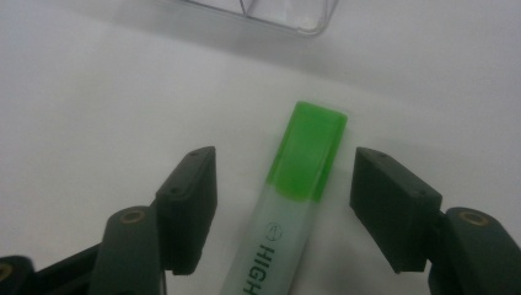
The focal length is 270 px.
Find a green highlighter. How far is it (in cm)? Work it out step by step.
Position in the image: (264, 264)
Endpoints: (261, 196), (314, 216)
Size in the image = √((314 - 261)² + (216 - 196)²) = 57 px
Physical size ≈ 2.3 cm
Depth = focal length · physical size / size in the image = 270 · 2.3 / 57 = 10.9 cm
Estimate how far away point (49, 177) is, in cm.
14.5
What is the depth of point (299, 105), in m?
0.119
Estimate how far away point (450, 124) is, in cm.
11.9
